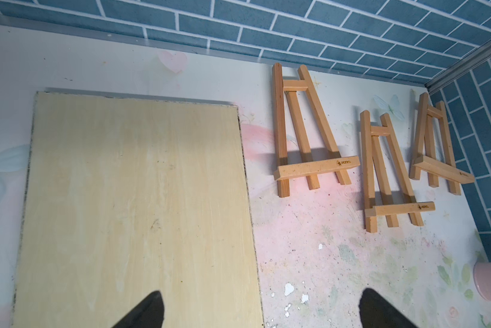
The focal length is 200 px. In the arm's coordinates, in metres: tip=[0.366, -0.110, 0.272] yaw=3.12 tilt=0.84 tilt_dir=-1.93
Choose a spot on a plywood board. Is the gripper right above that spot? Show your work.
Plywood board: at (137, 216)
Where the gripper would land: (207, 260)
Gap right in the image ≈ -0.105 m
Gap up in the image ≈ 0.060 m
Image right, in the arm's axes = (cos(yaw), sin(yaw)) = (cos(3.12), sin(3.12)) = (-1.000, 0.022)
Image up, in the arm's axes = (-sin(yaw), cos(yaw)) = (-0.022, -1.000)
Move = gap right × image right + gap up × image up = -0.105 × (-1.000, 0.022) + 0.060 × (-0.022, -1.000) = (0.104, -0.062) m
Goal = tip + move = (0.366, -0.110) + (0.104, -0.062) = (0.470, -0.172) m
Distance to move = √(0.104² + (-0.062)²) = 0.121 m
Lined up (within 0.02 m)? 0.121 ≥ 0.02, so no
